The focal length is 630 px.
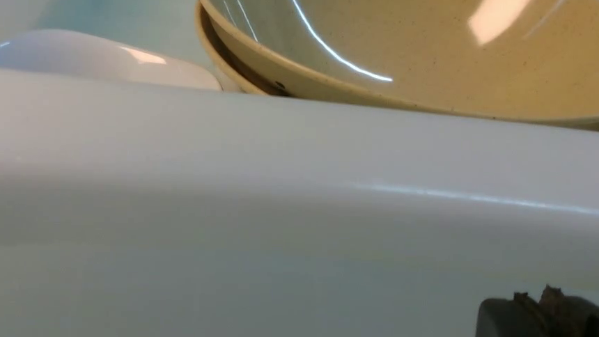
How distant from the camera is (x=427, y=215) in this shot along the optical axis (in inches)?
5.53

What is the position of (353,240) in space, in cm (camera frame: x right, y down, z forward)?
(1.3, 1.7, 15.1)

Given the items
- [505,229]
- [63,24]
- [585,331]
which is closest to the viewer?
[585,331]

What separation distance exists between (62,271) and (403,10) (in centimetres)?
30.9

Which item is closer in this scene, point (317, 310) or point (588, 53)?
point (317, 310)

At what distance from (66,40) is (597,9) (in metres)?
0.28

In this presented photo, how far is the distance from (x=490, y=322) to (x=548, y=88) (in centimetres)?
26.6

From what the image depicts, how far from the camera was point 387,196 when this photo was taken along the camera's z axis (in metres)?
0.14

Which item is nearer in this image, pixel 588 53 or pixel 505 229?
pixel 505 229

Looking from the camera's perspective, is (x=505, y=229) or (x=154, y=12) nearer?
(x=505, y=229)

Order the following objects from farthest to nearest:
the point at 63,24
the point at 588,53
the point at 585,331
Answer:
the point at 63,24 > the point at 588,53 > the point at 585,331

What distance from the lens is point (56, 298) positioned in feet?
0.56

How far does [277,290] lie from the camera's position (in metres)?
0.17

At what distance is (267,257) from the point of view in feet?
0.51

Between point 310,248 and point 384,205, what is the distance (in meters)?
0.02

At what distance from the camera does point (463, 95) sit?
385 millimetres

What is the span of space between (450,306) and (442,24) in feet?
0.91

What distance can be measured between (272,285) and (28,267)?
6.2 cm

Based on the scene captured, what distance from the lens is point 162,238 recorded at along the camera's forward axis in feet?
0.49

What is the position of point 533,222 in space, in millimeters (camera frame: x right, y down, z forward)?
(53, 12, 142)

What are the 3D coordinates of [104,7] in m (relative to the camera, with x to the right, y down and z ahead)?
(-0.153, -0.126, 0.498)

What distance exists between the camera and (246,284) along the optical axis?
164 millimetres

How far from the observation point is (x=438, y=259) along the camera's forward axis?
155 millimetres
